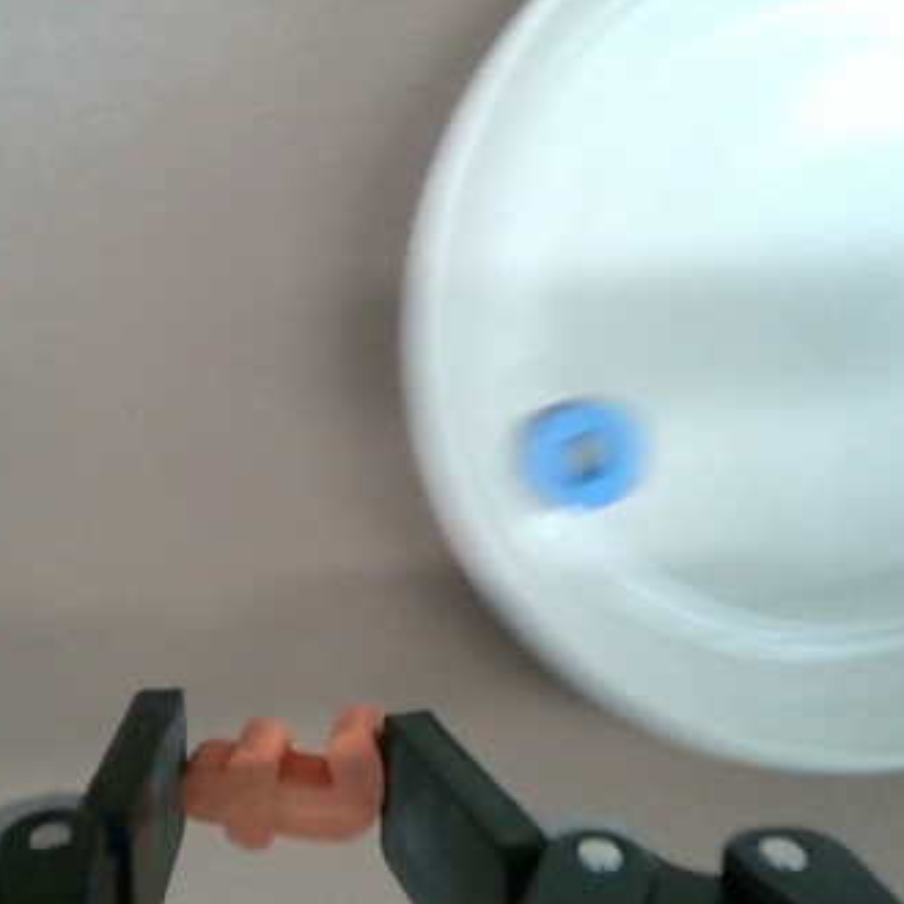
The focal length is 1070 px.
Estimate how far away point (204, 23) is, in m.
0.23
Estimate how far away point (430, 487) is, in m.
0.25
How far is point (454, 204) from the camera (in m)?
0.21
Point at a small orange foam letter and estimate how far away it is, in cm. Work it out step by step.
Pixel: (287, 778)
Edge pixels: (278, 721), (290, 839)
Apparent size = sqrt((290 - 278)^2 + (839 - 721)^2) = 119 px
Real size: about 1.6 cm
Depth = focal length * real size / apparent size = 1070 * 1.6 / 119 = 14.4 cm
